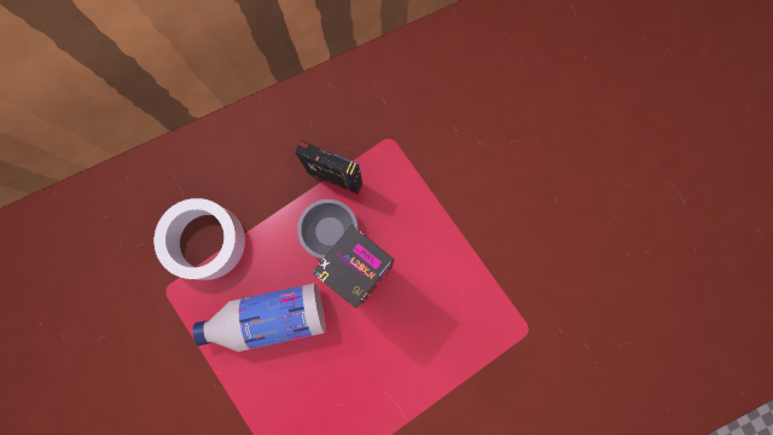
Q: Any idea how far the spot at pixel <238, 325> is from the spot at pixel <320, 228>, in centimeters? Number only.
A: 16.7
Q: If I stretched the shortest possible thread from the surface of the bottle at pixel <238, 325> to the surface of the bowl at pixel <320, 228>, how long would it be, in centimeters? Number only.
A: 3.3
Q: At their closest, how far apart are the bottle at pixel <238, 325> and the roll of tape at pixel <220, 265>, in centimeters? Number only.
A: 4.0
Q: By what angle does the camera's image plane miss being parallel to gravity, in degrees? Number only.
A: 82
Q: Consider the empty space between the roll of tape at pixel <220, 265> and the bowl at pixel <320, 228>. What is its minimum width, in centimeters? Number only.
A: 7.8
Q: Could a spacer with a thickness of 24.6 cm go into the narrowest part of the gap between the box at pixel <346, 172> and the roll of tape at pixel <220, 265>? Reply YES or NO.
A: NO
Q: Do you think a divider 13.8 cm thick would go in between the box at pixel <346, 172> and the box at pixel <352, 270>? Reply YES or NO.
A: NO
